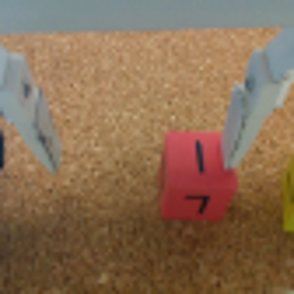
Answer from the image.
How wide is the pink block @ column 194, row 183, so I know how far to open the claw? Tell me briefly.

Measured across, the pink block @ column 194, row 183 comes to 1.4 in.

